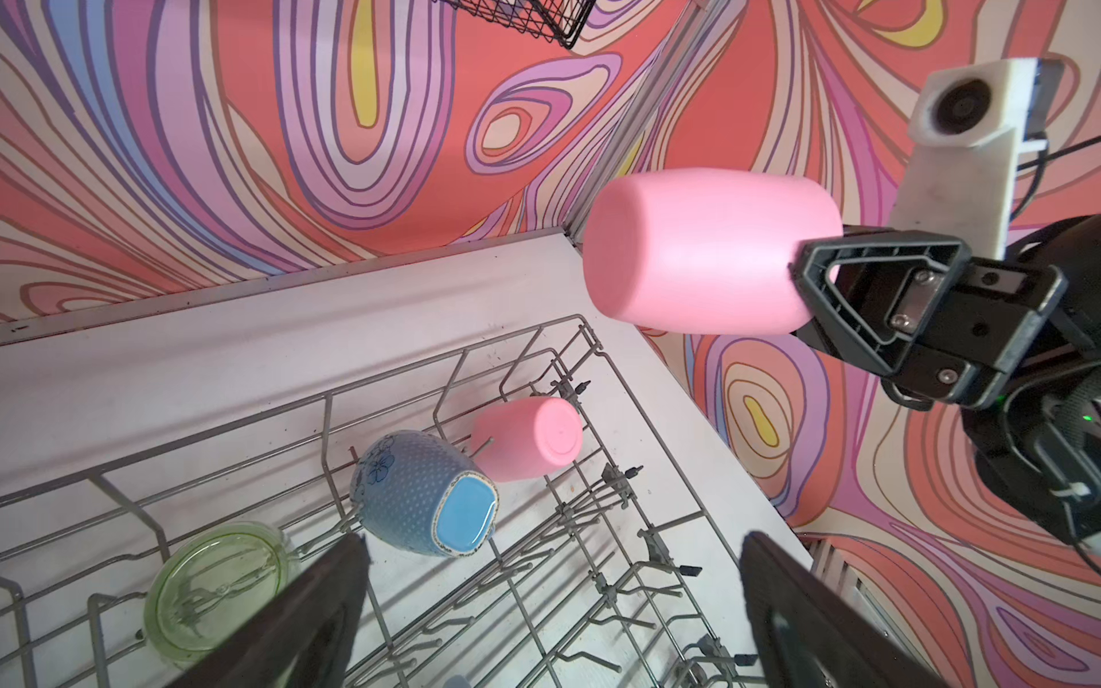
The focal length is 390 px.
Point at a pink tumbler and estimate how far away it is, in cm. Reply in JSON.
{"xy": [694, 237], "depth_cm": 15.6}
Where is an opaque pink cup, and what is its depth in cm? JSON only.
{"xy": [533, 426], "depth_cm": 34.2}
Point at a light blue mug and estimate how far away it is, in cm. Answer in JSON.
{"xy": [422, 493], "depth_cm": 25.5}
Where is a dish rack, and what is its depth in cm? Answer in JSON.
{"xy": [571, 605], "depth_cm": 41.7}
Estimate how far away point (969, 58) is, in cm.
41.7
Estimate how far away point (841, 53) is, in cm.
48.8
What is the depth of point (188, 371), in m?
0.378
